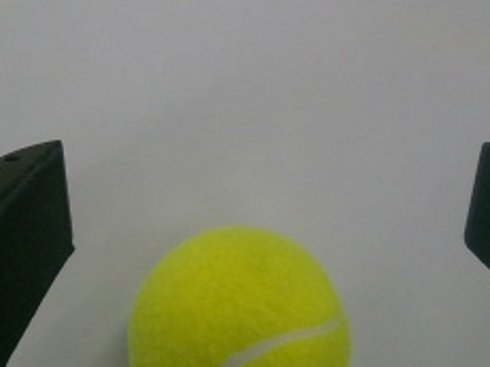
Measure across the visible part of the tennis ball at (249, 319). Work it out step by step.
Physical size ≈ 6.1 cm
Endpoints: (130, 319), (346, 319)
Size in the image = 346 − 130 = 216 px
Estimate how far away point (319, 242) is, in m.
0.201
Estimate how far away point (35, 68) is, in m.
0.203
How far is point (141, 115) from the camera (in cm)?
20.7
